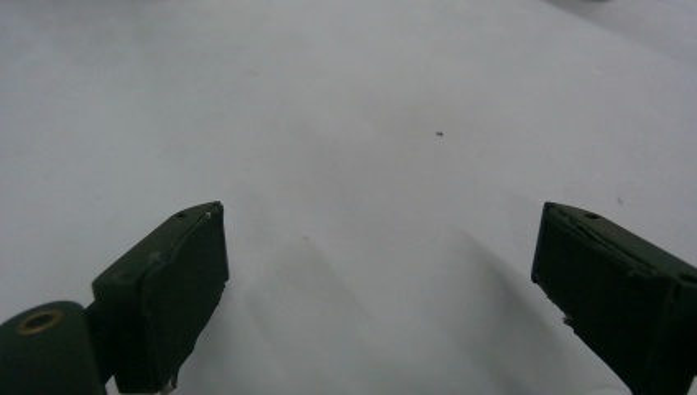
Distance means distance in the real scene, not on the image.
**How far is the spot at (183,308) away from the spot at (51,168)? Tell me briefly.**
Close to 102 mm.

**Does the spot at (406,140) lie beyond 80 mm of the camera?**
yes

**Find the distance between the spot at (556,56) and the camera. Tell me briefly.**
Around 158 mm.

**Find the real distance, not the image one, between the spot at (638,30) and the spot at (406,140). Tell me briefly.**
Somewhere around 132 mm.

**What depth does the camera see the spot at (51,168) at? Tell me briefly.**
130 mm, roughly.

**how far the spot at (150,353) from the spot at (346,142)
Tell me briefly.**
Roughly 94 mm.

